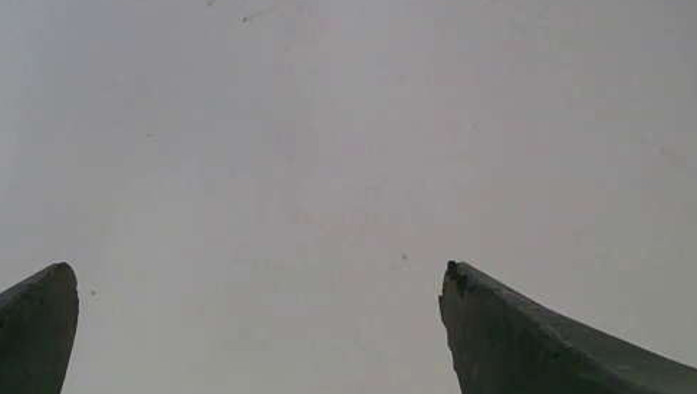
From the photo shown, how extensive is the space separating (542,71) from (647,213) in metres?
0.13

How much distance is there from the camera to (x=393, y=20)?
469mm

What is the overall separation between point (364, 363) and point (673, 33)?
0.39m

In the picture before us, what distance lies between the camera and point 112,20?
39.5 cm

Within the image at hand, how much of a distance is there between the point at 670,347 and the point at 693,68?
23.7cm

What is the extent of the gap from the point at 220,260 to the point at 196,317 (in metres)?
0.04

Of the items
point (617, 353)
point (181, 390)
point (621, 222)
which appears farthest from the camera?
point (621, 222)

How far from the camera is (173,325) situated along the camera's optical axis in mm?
355

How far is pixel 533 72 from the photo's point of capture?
1.635 ft

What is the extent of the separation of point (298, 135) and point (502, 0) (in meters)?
0.21

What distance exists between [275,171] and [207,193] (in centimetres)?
4.7

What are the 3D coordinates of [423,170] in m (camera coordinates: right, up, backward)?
(0.050, 0.018, -0.441)

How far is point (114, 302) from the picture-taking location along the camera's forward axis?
34.7cm

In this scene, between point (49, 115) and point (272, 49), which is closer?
point (49, 115)

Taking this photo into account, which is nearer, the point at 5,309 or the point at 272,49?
the point at 5,309

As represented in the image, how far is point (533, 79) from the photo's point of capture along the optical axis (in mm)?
496

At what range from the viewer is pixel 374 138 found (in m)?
0.43

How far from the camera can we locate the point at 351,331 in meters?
0.39

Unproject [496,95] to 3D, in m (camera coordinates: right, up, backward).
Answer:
(0.108, 0.076, -0.481)

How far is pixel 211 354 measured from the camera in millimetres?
359

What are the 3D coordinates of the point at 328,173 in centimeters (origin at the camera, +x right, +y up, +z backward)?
(-1.5, 1.6, -41.7)

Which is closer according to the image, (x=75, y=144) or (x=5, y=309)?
(x=5, y=309)

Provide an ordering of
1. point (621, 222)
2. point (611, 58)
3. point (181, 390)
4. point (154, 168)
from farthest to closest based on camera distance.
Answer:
1. point (611, 58)
2. point (621, 222)
3. point (154, 168)
4. point (181, 390)
